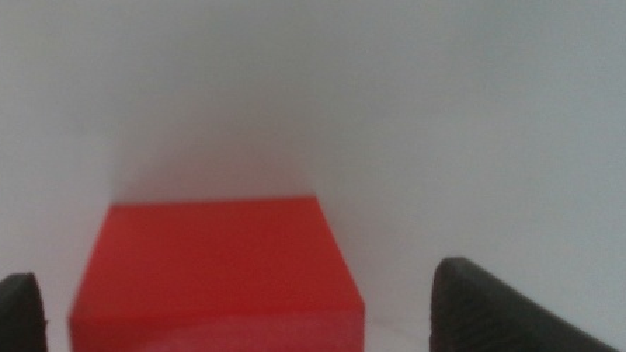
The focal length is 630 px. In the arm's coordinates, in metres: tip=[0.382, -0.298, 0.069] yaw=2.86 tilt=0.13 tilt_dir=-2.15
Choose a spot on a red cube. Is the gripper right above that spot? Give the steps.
Red cube: at (215, 295)
Spot straight below the gripper: (252, 307)
Error right in the image ≈ -0.007 m
Error up in the image ≈ 0.005 m
Image right, in the arm's axes = (cos(yaw), sin(yaw)) = (cos(2.86), sin(2.86)) = (-0.961, 0.278)
Image up, in the arm's axes = (-sin(yaw), cos(yaw)) = (-0.278, -0.961)
Move = error right · image right + error up · image up = -0.007 · (-0.961, 0.278) + 0.005 · (-0.278, -0.961) = (0.005, -0.007) m
Goal = tip + move = (0.382, -0.298) + (0.005, -0.007) = (0.387, -0.305) m
Distance to move = √(0.005² + (-0.007)²) = 0.009 m
Lined up (within 0.02 m)? 0.009 < 0.02, so yes
